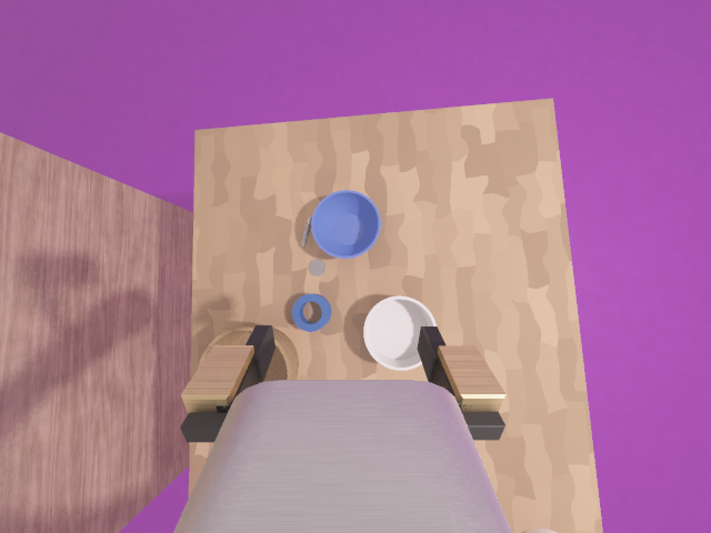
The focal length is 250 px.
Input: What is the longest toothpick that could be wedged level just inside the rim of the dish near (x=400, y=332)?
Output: 3.4 inches
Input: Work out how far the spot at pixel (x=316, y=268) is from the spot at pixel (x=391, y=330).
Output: 5.5 inches
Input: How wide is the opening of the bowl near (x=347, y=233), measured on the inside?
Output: 3.5 inches
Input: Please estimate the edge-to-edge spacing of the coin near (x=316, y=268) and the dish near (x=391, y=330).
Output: 3.5 inches
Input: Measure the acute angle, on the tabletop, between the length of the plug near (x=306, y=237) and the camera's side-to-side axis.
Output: 77°
